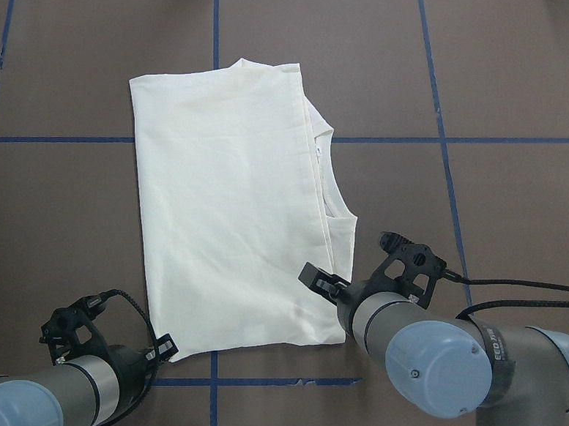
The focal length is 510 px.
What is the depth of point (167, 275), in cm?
79.9
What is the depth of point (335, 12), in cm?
99.5
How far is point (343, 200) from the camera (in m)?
0.858
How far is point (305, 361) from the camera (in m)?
0.766
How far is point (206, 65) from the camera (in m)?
0.950
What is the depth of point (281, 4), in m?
1.005
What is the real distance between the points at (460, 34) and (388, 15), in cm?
14.2
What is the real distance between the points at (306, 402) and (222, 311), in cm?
18.1
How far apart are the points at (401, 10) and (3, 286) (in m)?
0.879
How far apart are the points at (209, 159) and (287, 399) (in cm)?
39.8
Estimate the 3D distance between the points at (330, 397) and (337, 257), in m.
0.212
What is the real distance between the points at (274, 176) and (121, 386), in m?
0.438
